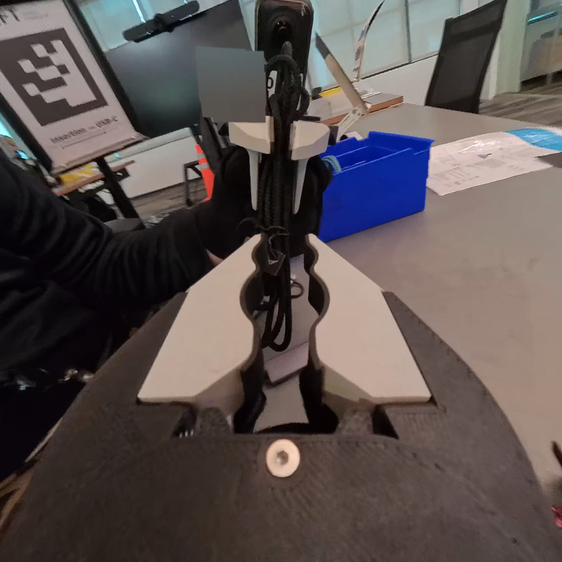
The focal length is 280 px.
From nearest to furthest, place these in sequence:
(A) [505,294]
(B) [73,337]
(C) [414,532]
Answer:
(C) [414,532] < (A) [505,294] < (B) [73,337]

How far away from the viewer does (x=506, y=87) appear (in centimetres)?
382.5

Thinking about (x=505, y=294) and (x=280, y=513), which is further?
(x=505, y=294)

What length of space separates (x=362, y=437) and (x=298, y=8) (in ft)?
0.895

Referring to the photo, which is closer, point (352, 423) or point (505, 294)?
point (352, 423)

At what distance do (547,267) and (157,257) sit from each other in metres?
0.417

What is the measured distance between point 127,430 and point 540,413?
0.230m

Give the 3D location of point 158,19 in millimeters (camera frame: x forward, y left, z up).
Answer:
(2741, 1254, 2705)

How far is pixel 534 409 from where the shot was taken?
17.9 cm

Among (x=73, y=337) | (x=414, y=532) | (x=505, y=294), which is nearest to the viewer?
(x=414, y=532)

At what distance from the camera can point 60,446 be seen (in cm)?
5.7

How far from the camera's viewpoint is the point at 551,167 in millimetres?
417

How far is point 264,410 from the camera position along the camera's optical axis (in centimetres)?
23.7

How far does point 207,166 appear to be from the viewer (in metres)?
3.474

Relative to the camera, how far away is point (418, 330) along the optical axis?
81mm

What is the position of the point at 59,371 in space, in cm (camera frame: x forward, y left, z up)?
(29.7, 22.4, -9.0)

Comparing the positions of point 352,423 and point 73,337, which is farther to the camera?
point 73,337

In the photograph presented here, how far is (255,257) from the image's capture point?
4.47 inches

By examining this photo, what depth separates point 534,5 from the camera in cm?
328.1

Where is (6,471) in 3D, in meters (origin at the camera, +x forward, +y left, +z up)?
(0.279, 0.254, -0.175)

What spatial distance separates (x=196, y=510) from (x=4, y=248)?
389 mm

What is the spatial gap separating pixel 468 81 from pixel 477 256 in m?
1.381
